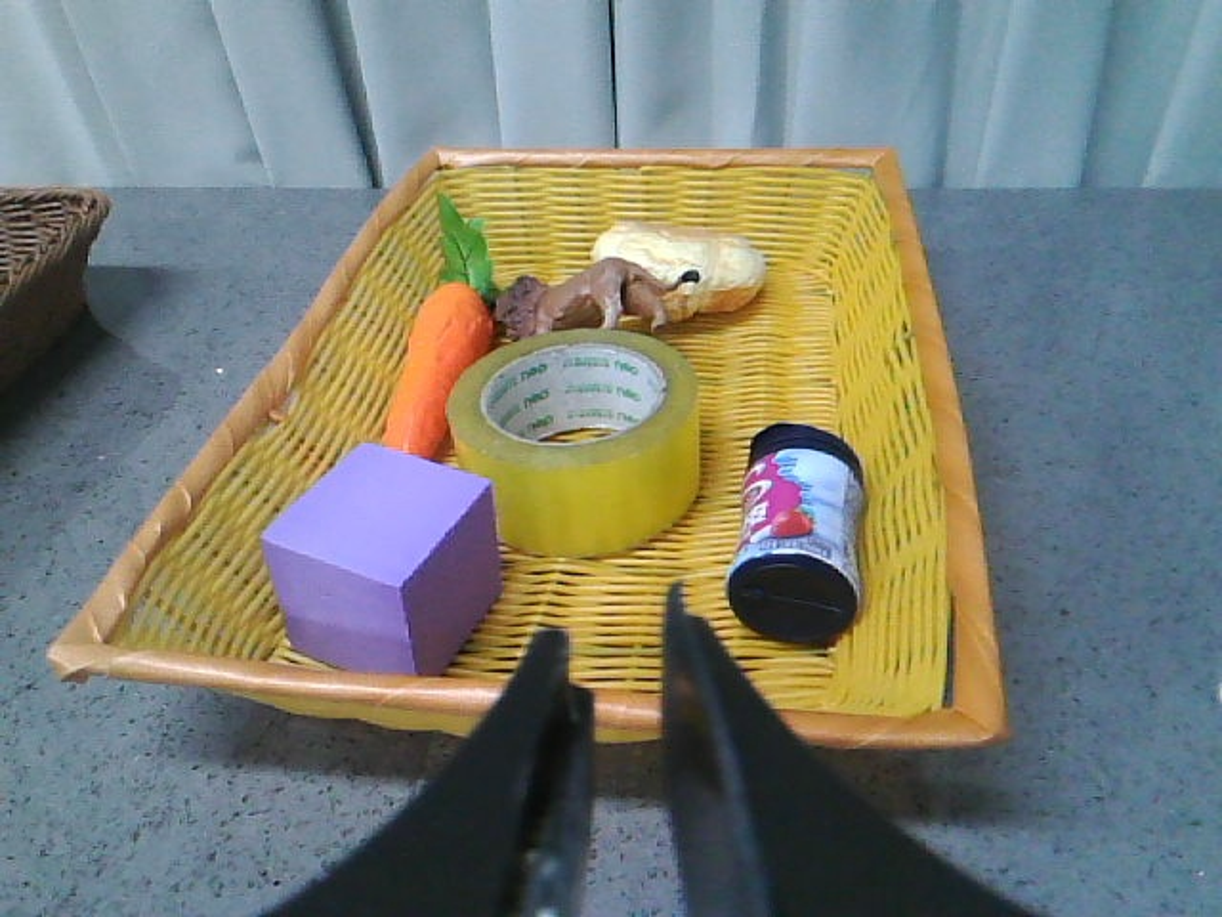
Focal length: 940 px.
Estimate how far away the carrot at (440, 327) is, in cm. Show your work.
Physical size ~ 4.1 cm
Edge pixels: (413, 321), (491, 340)
Apparent size = sqrt((491 - 413)**2 + (340 - 321)**2) = 80 px
Distance from the camera = focal length * physical size / apparent size = 940 * 4.1 / 80 = 48.2 cm
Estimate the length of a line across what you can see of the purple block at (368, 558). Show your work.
Physical size ~ 9.2 cm
Edge pixels: (267, 527), (495, 598)
Apparent size = sqrt((495 - 267)**2 + (598 - 527)**2) = 239 px
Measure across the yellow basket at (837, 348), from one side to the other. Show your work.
Physical size ~ 29.8 cm
Edge pixels: (203, 447), (967, 447)
Apparent size = 967 - 203 = 764 px
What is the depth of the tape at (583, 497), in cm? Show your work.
Physical size ~ 10.2 cm
Edge pixels: (455, 442), (697, 442)
Apparent size = 697 - 455 = 242 px
Distance from the camera = focal length * physical size / apparent size = 940 * 10.2 / 242 = 39.6 cm
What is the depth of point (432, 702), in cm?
27.9
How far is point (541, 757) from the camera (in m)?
0.083
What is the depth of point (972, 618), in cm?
29.4
